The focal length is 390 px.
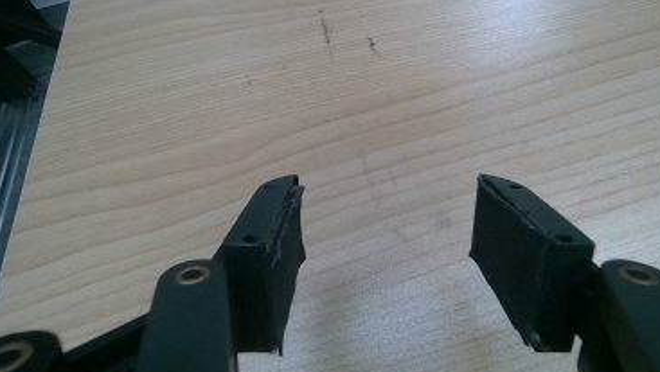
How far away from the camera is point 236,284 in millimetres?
73

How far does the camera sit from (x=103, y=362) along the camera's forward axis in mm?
64

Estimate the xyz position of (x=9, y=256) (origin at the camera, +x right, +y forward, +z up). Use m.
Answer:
(-0.125, 0.157, -0.028)

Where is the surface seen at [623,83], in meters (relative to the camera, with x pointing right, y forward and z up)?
(0.125, 0.159, 0.044)

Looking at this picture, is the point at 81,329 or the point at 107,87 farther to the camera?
the point at 107,87

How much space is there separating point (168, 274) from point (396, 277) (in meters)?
0.081

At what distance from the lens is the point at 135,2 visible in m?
0.244

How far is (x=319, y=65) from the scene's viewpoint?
0.191 metres

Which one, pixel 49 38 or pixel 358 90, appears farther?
pixel 49 38

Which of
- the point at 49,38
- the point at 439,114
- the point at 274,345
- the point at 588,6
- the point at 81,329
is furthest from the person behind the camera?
the point at 49,38

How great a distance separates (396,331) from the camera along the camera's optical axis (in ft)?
0.399

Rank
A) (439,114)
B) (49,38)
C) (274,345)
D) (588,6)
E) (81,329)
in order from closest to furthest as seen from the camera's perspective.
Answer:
(274,345)
(81,329)
(439,114)
(588,6)
(49,38)

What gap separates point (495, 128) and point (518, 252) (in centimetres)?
9.2

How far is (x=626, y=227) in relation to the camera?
0.127m

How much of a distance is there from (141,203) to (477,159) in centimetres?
13.7

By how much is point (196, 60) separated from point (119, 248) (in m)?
0.106

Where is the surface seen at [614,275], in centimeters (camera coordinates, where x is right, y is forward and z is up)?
(4.8, 6.3, -1.5)

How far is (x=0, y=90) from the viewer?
1.171 metres

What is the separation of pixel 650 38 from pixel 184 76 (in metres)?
0.223

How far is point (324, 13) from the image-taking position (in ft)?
0.695

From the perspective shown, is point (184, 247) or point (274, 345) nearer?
point (274, 345)

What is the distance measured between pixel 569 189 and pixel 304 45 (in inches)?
5.46

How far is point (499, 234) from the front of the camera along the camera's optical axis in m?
0.087
